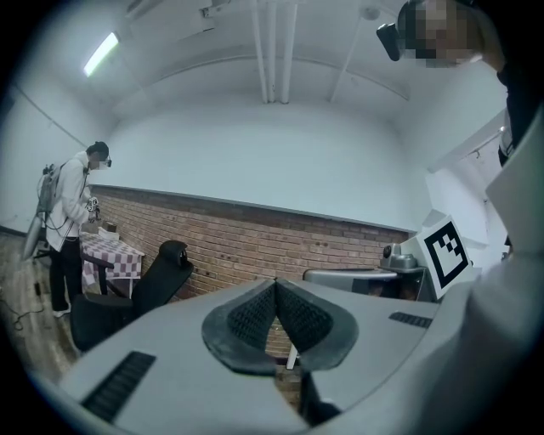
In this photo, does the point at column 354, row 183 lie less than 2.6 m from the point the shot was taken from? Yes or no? Yes.
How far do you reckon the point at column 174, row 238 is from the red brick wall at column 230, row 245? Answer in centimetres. ~59.7 cm.
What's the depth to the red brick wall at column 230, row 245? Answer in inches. ~41.5 in.
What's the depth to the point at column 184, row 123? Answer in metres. ~1.264 m.
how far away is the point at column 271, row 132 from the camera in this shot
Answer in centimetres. ~117.5 cm.
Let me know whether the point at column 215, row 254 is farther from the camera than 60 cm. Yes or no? Yes.
